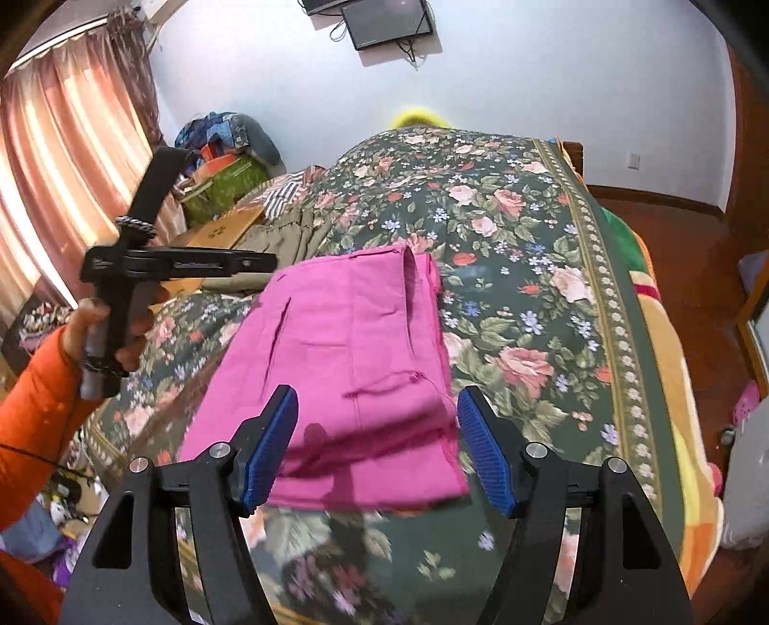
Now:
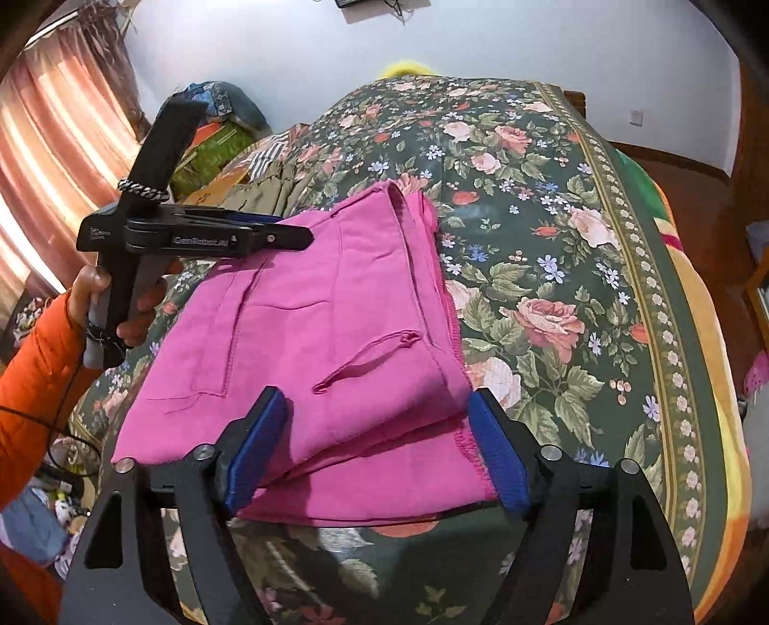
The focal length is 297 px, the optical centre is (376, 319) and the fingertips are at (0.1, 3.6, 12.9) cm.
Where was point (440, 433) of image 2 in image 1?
[431, 446]
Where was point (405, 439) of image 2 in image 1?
[405, 448]
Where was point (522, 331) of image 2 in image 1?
[502, 373]
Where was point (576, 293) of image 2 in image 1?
[550, 342]
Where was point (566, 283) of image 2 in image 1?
[543, 334]
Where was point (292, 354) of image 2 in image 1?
[317, 382]
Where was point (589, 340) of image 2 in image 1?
[557, 380]
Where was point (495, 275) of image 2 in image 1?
[484, 328]
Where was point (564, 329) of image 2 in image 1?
[536, 371]
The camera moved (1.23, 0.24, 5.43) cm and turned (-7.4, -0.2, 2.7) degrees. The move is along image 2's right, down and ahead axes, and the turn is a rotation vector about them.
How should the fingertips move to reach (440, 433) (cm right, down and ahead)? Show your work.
Same point in image 1: (431, 446)
Lens distortion: too large to triangulate
Depth by eye: about 11.1 cm
Right of the camera: about 2.6 cm
Down from the camera: about 4.6 cm
Offset = (right, down, depth) - fingertips = (2.6, 4.6, 11.1) - (0.1, 3.6, 12.9) = (2.5, 1.0, -1.8) cm
Between the fingers? maybe
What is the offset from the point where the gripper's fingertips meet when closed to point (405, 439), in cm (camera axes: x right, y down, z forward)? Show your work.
Same point in image 1: (405, 448)
Lens distortion: too large to triangulate
Depth by eye: about 11.1 cm
Right of the camera: about 1.2 cm
Down from the camera: about 4.8 cm
Offset = (right, down, depth) - fingertips = (1.2, 4.8, 11.1) - (0.1, 3.6, 12.9) = (1.1, 1.2, -1.8) cm
Between the fingers? yes
